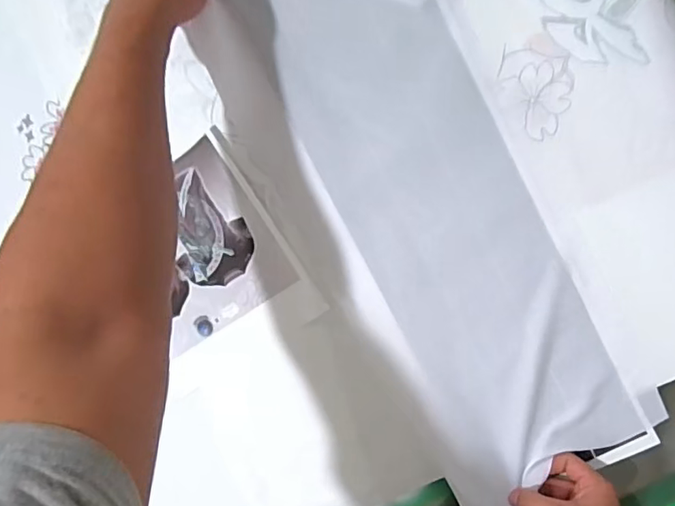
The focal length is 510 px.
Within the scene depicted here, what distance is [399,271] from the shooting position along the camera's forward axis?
540 millimetres

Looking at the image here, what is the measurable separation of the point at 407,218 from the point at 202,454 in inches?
13.60

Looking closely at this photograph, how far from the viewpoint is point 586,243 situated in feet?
1.620

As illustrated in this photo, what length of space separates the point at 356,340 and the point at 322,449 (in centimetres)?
12.9

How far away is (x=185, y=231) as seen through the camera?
0.584 m

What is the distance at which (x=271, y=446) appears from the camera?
0.566m

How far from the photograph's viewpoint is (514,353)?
0.504 metres

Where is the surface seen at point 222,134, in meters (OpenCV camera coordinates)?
(-0.110, -0.113, 0.572)

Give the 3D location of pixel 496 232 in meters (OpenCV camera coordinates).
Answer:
(0.165, -0.019, 0.514)

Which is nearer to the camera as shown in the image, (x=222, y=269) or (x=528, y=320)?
(x=528, y=320)

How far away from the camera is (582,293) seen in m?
0.495

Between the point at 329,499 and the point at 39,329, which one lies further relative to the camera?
the point at 329,499

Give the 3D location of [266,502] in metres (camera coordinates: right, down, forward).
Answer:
(-0.078, 0.284, 0.562)

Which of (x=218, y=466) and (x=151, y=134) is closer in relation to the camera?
(x=151, y=134)

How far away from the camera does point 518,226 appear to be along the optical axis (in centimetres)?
50.8

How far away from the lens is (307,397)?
0.558 metres

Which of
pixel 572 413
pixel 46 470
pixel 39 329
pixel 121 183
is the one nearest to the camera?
pixel 46 470

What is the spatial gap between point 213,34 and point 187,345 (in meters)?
0.309

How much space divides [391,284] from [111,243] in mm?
280

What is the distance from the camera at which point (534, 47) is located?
50.8cm

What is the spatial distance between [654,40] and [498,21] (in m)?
0.145

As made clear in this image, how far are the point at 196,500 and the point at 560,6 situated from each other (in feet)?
2.092

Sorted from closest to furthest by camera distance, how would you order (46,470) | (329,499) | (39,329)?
(46,470) < (39,329) < (329,499)
